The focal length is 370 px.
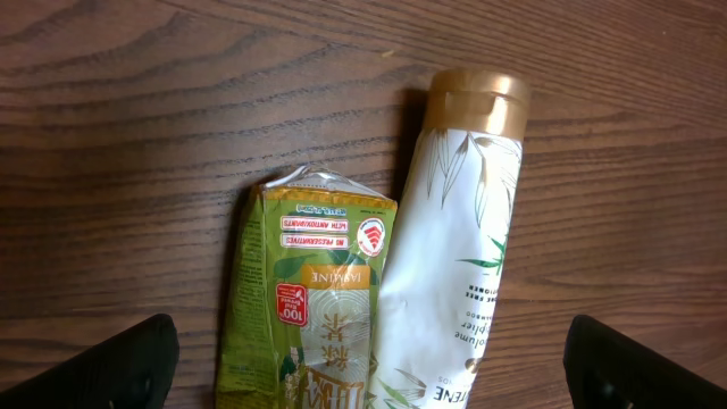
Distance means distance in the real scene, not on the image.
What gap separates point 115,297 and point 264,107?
0.099m

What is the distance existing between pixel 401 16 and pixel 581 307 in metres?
0.231

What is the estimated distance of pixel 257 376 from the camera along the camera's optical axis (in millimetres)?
147

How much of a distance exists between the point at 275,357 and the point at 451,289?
7.9cm

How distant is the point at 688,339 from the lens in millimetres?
328

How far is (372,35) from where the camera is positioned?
0.186 m

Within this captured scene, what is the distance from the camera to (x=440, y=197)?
16.3 cm

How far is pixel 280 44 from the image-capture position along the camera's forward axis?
0.167 meters

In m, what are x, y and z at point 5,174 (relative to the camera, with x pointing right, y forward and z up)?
(-0.127, 0.129, 0.011)

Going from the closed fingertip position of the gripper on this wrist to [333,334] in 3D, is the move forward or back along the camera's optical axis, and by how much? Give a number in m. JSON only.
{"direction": "forward", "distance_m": 0.037}

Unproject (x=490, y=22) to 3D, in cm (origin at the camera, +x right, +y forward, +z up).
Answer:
(7.4, 21.8, 10.9)

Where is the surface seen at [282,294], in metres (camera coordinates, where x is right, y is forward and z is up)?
(-0.030, 0.132, -0.032)

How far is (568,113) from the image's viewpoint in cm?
24.9

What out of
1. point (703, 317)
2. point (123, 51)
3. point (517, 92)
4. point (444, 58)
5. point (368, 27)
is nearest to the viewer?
point (123, 51)

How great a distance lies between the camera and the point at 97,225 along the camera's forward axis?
0.141 metres

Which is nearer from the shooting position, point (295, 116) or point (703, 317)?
point (295, 116)

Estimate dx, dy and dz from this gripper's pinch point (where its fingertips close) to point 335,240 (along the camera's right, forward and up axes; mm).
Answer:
(-10, 37, 21)

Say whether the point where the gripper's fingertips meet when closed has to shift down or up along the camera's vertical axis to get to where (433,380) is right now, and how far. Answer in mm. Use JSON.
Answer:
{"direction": "down", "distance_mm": 45}

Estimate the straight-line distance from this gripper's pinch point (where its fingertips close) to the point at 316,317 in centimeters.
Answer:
4.0

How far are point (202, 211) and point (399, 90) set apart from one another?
114 millimetres

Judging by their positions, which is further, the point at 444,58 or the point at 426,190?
the point at 444,58

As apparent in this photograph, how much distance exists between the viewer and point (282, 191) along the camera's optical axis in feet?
0.426

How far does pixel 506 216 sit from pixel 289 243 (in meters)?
0.097

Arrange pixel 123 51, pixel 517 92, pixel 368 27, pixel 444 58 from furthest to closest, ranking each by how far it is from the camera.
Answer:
pixel 444 58
pixel 368 27
pixel 517 92
pixel 123 51

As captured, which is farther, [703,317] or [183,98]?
[703,317]

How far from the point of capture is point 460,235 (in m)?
0.161

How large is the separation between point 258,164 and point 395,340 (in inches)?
3.95
